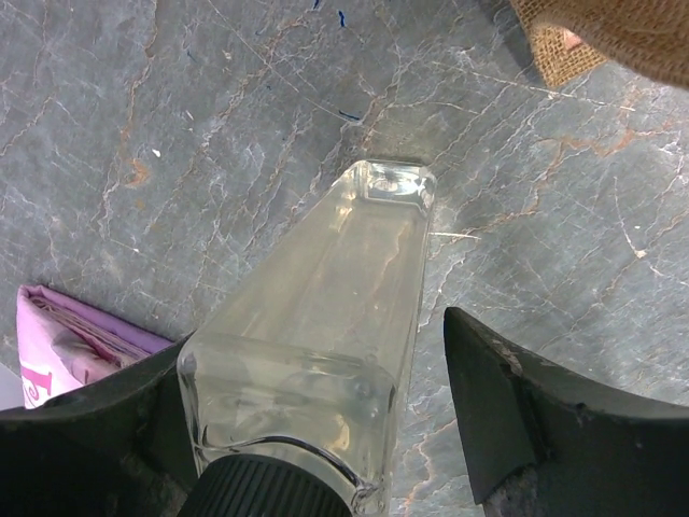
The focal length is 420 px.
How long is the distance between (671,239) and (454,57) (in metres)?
0.14

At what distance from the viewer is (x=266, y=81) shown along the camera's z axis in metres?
0.21

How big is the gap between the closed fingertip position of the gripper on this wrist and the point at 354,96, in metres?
0.11

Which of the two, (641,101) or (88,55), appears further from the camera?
(88,55)

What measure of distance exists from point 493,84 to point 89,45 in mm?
207

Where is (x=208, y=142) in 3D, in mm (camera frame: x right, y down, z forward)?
(-79, -63, 231)

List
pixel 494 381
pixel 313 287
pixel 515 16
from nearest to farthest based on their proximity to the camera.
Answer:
pixel 494 381 → pixel 313 287 → pixel 515 16

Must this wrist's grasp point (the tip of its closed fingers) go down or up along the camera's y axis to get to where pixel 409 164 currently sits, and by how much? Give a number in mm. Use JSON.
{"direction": "up", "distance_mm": 66}

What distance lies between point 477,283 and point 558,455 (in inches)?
6.99

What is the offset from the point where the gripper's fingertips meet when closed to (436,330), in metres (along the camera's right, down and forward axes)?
(0.055, 0.025, 0.108)

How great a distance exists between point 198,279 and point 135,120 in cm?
10.3

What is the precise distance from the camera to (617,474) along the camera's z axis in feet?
0.18

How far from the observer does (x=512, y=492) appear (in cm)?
8.2

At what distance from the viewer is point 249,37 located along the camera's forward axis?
201mm

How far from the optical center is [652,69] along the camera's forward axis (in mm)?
96

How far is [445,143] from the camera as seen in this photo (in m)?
0.21

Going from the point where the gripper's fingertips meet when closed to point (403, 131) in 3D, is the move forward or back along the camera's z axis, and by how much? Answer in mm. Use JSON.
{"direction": "forward", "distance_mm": 58}

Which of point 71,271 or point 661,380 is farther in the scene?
point 71,271

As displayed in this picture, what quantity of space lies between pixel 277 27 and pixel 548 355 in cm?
23.2

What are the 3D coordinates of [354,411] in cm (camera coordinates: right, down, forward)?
(0.1, 3.1, 8.3)

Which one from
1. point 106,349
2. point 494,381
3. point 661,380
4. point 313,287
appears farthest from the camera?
point 106,349

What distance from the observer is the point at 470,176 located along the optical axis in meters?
0.21

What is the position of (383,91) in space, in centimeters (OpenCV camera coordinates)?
(1.6, -8.0, 20.0)

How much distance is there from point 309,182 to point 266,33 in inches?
2.94

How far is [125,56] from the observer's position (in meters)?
0.22

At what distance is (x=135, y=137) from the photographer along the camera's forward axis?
23.8 centimetres

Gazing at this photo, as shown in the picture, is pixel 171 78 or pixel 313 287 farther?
pixel 171 78
